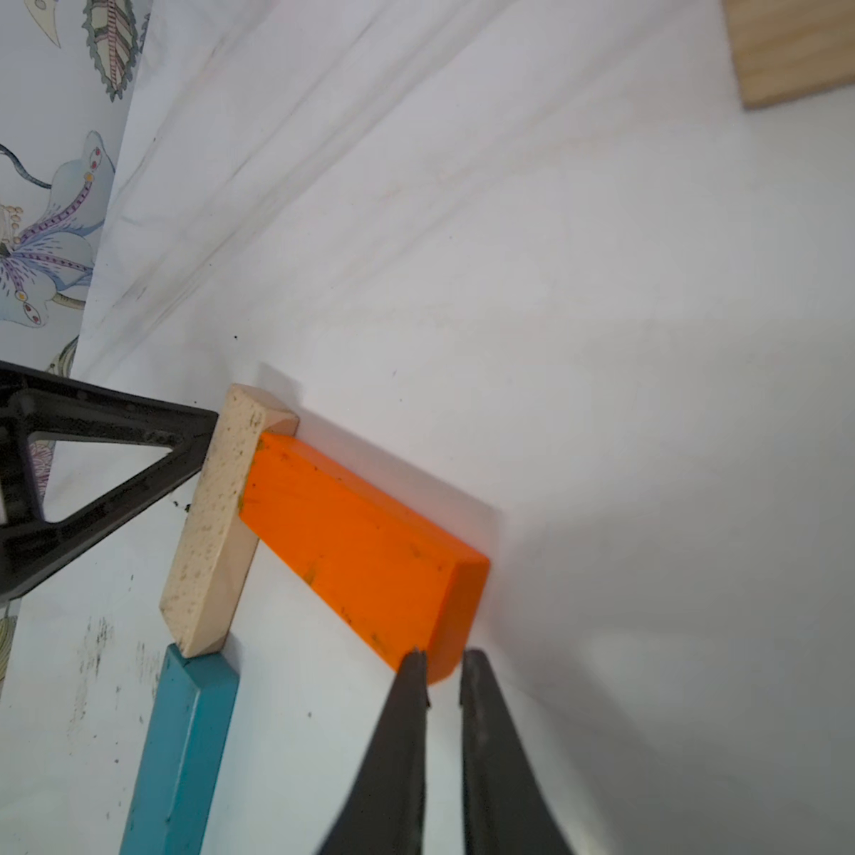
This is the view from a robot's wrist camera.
Question: Lateral shift needed to align the end effector with the pale block at column 221, row 519 (cm)?
Answer: left 7.5 centimeters

Question: what's the in-plane offset to the teal block at column 186, row 755 from the tool tip's line
I need it in cm.
Answer: left 8.3 centimeters; down 7.5 centimeters

Question: is it lined up with the orange block at column 362, row 548 within 4.4 centimeters or not
Answer: yes

Question: How far away does the orange block at column 362, row 548 sit from the point where this was shot (cm)?
Answer: approx. 11.4 centimeters

Question: how far till the fingertips are even with the pale block at column 221, row 519
I need it in cm.
Answer: approx. 6.6 centimeters

